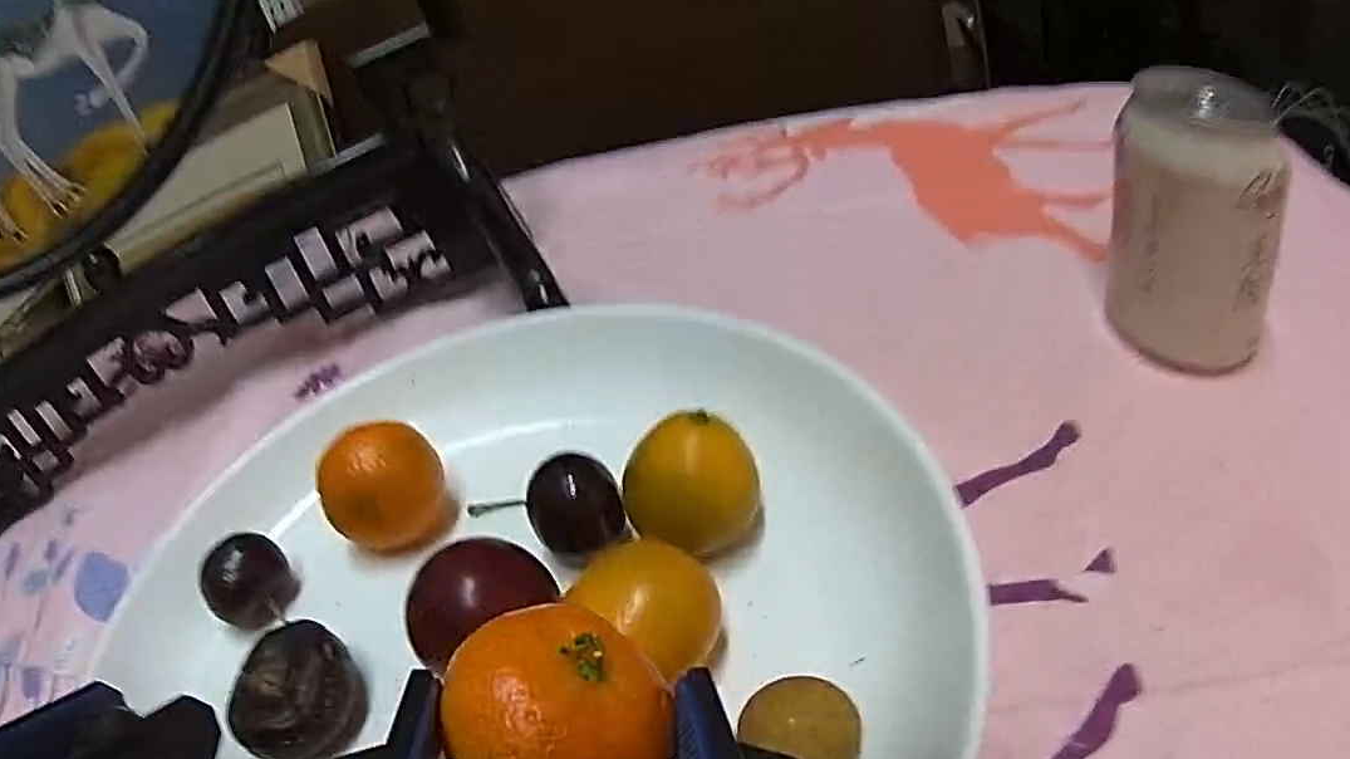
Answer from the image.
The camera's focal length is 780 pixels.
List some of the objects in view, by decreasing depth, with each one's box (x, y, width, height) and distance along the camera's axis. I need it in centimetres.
dark cherry: [200, 532, 99, 96]; 23.4 cm
dark cherry: [526, 452, 101, 105]; 20.4 cm
dark cherry: [404, 538, 156, 134]; 18.4 cm

